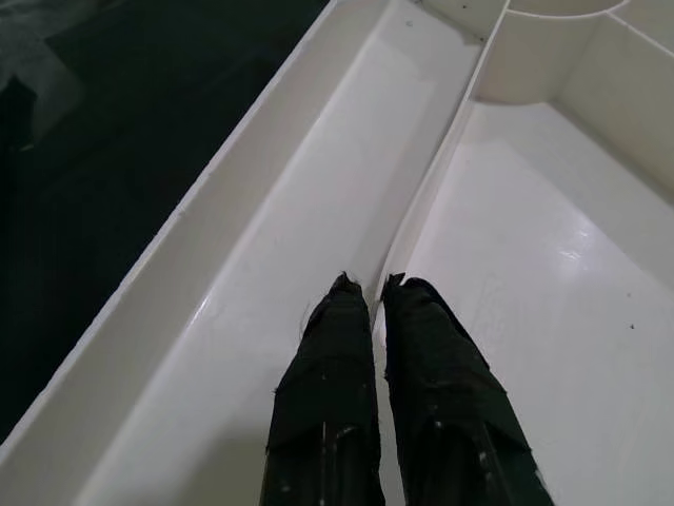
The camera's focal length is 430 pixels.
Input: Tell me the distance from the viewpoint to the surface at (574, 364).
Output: 13.6 centimeters.
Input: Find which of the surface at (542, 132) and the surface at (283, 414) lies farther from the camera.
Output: The surface at (542, 132).
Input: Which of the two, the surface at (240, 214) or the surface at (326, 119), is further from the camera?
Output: The surface at (326, 119).
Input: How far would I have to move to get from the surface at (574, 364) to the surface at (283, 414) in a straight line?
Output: 11.1 centimeters.
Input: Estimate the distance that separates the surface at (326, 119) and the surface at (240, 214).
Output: 5.9 centimeters.
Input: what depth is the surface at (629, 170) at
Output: 17.8 centimeters.
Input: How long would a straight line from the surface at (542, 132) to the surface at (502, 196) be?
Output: 3.9 centimeters.
